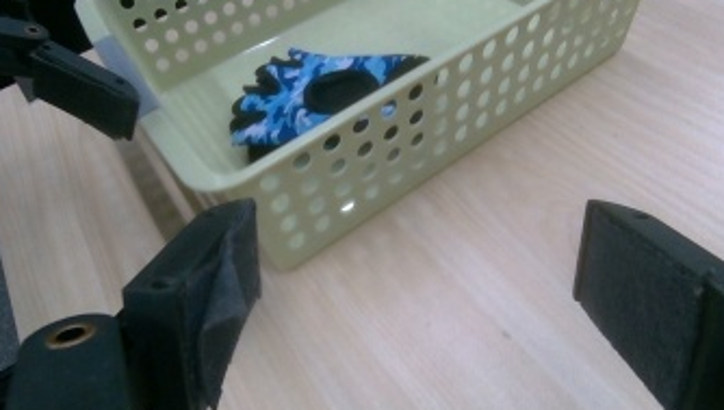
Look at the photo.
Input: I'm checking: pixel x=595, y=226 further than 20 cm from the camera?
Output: No.
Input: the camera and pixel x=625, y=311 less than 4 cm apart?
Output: No.
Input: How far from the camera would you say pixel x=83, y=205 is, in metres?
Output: 0.293 m.
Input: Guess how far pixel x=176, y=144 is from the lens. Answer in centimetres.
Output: 19.0 cm.
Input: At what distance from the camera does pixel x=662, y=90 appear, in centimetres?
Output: 28.1 cm.
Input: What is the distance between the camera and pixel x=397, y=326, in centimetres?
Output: 21.7 cm.
